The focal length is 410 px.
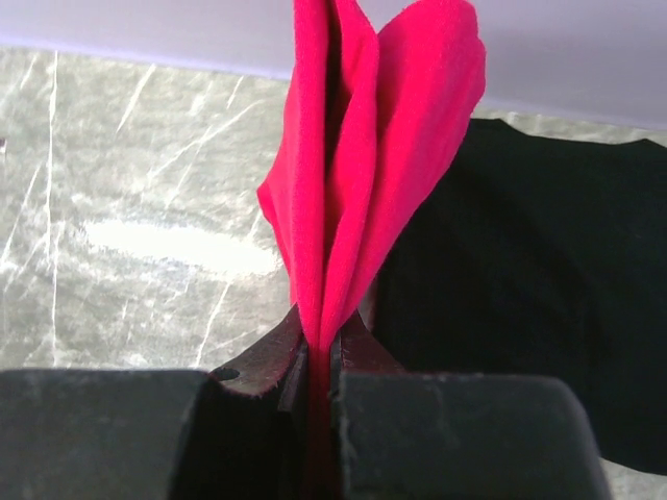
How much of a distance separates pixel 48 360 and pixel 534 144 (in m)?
0.442

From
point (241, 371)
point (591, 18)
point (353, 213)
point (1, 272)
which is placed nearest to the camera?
point (241, 371)

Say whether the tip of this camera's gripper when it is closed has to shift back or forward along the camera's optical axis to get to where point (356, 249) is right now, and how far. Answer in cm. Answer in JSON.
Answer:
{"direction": "back", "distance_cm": 4.6}

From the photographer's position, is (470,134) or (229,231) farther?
(229,231)

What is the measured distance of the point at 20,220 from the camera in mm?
358

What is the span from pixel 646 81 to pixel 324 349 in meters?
0.325

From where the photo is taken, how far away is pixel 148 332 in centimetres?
34.5

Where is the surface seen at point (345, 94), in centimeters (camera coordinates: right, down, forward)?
(0.1, -4.0, 10.5)

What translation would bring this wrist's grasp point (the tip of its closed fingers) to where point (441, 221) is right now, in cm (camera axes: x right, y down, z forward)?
(8.1, -3.9, 16.3)

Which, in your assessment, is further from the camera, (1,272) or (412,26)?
(1,272)

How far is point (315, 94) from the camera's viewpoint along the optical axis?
99 millimetres

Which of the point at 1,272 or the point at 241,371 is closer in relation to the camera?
the point at 241,371

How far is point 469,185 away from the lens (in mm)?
313

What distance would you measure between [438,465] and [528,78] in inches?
13.41

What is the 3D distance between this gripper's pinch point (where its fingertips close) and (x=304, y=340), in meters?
0.052

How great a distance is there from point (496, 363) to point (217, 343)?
0.222m

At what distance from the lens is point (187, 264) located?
13.63 inches

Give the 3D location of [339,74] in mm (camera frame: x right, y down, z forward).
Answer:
(-1, -45, 105)

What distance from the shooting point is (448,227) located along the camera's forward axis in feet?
1.022

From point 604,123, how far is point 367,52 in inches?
12.17

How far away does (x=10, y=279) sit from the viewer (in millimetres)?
356

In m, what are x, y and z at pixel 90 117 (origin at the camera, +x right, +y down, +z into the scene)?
(-0.223, -0.116, 0.359)

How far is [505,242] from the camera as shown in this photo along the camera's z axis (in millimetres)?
305

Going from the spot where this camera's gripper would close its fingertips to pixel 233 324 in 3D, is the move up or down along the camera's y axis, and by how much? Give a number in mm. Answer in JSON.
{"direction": "down", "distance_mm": 45}

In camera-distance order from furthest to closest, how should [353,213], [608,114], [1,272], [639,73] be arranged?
[1,272] > [608,114] > [639,73] > [353,213]

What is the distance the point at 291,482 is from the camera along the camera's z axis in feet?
0.245

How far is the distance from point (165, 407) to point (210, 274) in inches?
12.89
